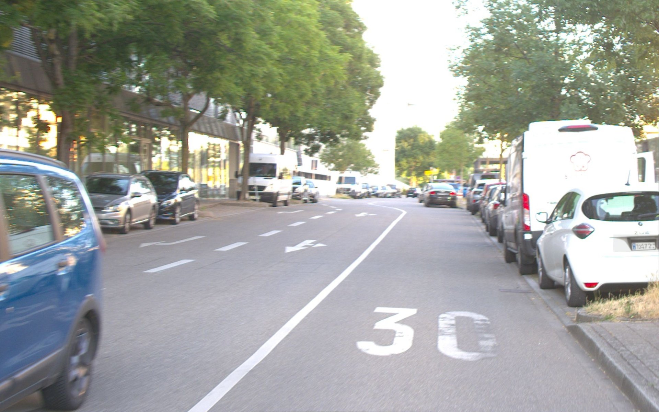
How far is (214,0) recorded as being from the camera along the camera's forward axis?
23209 mm

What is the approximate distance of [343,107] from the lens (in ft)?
173

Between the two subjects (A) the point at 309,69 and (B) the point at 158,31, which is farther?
(A) the point at 309,69

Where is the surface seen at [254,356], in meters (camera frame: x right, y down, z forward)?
(-0.66, 1.40, 10.76)

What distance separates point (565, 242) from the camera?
52.4 feet

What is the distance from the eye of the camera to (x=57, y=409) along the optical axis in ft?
24.1

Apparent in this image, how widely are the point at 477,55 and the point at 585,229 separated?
1083 cm

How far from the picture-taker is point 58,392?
7.10 m

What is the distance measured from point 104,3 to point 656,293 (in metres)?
7.49

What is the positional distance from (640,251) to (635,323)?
203 cm

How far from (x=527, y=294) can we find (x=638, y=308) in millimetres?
4516

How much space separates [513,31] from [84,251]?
726 inches

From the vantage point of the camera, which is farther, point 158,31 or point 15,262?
point 158,31

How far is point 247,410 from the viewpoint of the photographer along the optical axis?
8289mm

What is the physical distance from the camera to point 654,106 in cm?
2448

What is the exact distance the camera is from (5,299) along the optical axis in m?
6.14

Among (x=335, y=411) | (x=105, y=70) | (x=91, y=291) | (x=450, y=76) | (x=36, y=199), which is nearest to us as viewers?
(x=36, y=199)

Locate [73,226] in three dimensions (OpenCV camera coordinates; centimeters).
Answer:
(-161, 16, 746)

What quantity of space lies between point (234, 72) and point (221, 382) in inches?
775

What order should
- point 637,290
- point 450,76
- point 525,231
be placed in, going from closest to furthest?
1. point 637,290
2. point 525,231
3. point 450,76

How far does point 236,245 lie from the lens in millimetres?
27685

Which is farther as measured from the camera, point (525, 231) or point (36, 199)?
point (525, 231)

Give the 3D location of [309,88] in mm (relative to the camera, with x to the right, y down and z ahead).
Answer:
(-623, -3906, 40818)
